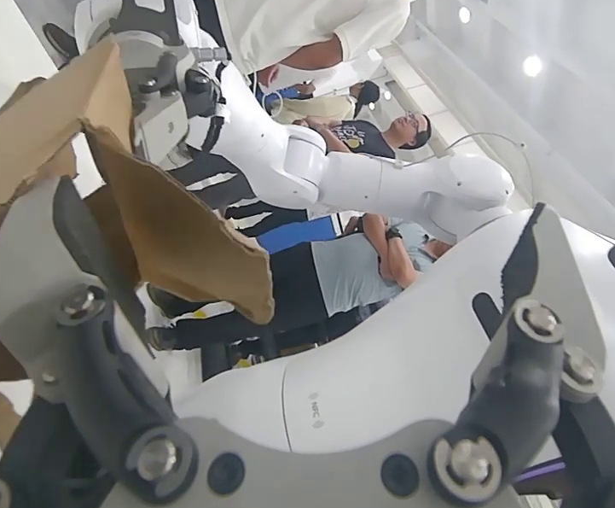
estimated 3D distance, the point at (136, 411) to the point at (388, 330) = 0.456 m
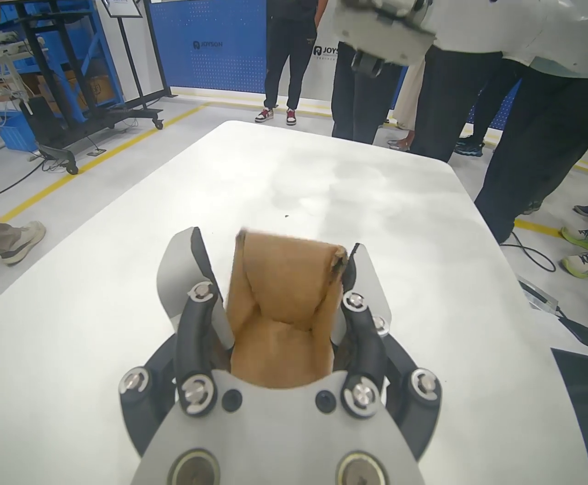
estimated 3D distance, the point at (154, 138) to the point at (228, 119) = 0.819 m
